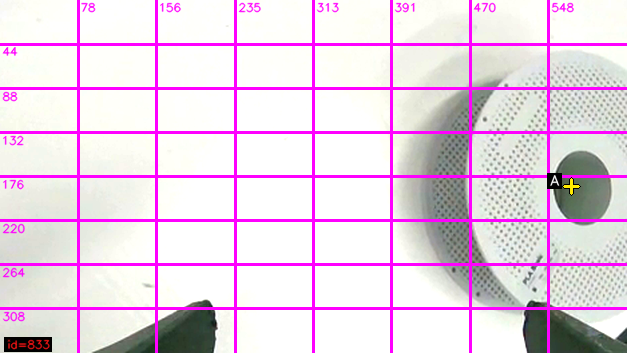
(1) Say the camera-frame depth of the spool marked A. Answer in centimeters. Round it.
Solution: 41
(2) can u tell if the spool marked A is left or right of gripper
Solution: right
